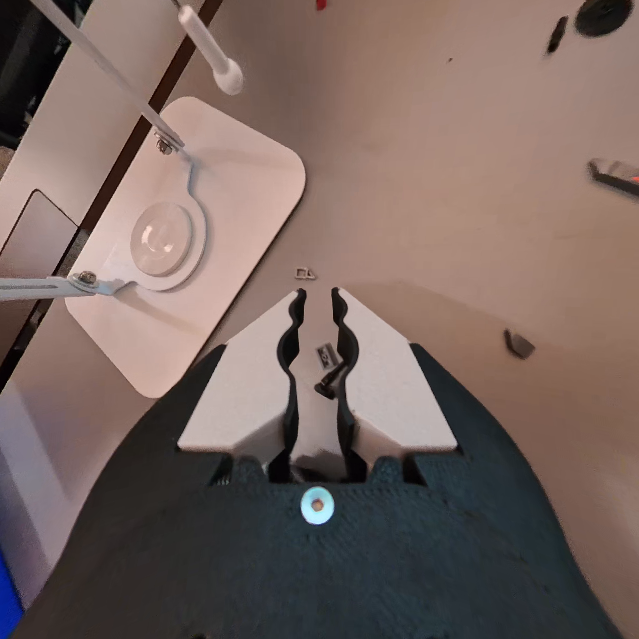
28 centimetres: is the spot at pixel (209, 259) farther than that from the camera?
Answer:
no
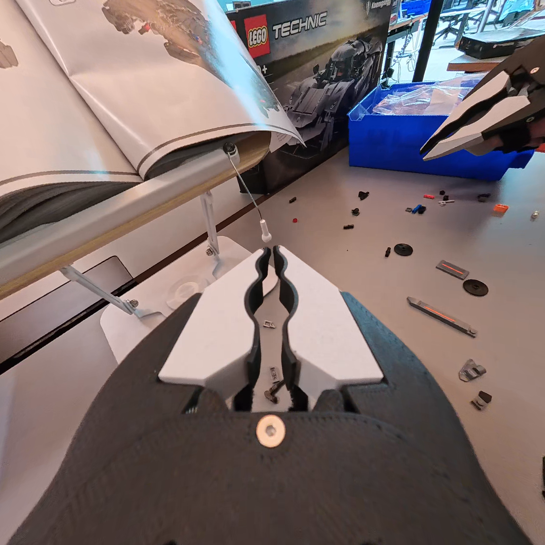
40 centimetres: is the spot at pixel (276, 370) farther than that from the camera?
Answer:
no
